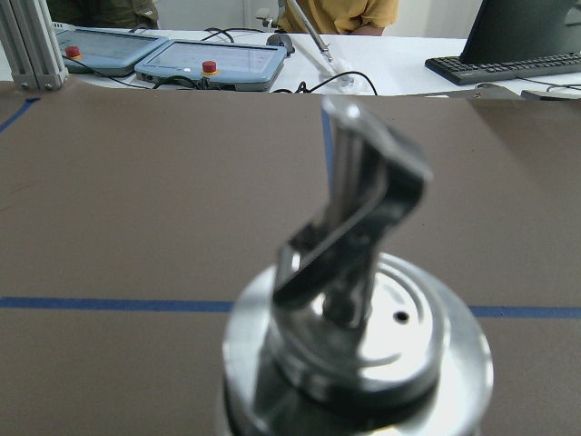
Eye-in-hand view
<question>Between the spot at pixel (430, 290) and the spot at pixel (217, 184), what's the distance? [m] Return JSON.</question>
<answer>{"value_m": 0.31}</answer>
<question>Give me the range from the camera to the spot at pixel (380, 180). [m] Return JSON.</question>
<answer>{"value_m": 0.12}</answer>
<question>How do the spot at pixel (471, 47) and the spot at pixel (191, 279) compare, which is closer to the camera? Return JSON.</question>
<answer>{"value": "spot at pixel (191, 279)"}</answer>
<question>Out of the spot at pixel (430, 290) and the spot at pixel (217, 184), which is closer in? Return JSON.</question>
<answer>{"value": "spot at pixel (430, 290)"}</answer>
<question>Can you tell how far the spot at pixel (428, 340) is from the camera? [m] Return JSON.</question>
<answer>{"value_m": 0.14}</answer>
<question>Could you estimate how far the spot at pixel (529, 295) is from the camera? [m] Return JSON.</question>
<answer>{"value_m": 0.33}</answer>
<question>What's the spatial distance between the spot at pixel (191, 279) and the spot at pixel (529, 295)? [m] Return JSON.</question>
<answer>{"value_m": 0.26}</answer>
